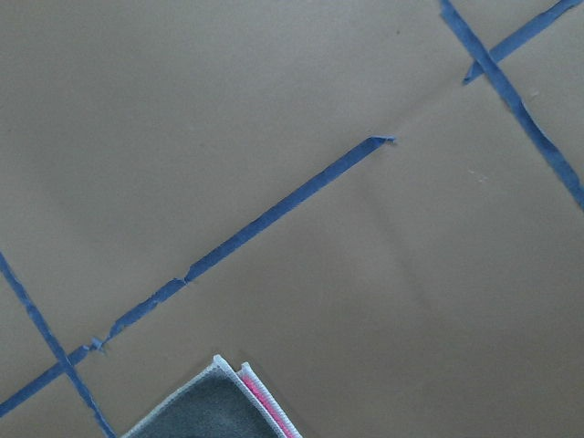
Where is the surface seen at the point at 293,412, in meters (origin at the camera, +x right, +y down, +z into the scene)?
(0.000, 0.148, 0.320)

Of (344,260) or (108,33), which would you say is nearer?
(344,260)

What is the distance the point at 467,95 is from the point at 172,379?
0.31 meters

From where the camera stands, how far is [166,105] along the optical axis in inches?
12.90

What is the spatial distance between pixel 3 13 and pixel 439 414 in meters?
0.47

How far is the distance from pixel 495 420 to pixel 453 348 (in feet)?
0.19

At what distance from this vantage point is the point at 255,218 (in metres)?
0.32

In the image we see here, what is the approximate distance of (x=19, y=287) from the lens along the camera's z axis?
35.8cm

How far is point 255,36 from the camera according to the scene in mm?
313

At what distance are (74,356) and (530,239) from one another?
0.36 metres

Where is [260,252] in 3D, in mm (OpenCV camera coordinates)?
(-25, 26, 319)

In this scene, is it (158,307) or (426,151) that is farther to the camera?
(158,307)

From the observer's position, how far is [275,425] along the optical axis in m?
0.32

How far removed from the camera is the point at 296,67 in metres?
0.31

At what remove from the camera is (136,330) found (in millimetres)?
340

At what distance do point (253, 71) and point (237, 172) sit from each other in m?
0.07

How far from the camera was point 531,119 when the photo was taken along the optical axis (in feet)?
0.92

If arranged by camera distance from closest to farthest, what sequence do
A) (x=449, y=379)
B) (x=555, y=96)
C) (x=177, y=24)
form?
(x=555, y=96) → (x=449, y=379) → (x=177, y=24)

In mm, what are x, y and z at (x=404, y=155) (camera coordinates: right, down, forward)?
(78, -44, 297)

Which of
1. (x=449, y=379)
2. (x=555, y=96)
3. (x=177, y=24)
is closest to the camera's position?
(x=555, y=96)

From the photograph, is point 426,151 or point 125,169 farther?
point 125,169

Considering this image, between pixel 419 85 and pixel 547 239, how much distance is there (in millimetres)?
136

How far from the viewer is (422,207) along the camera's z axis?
29.7cm
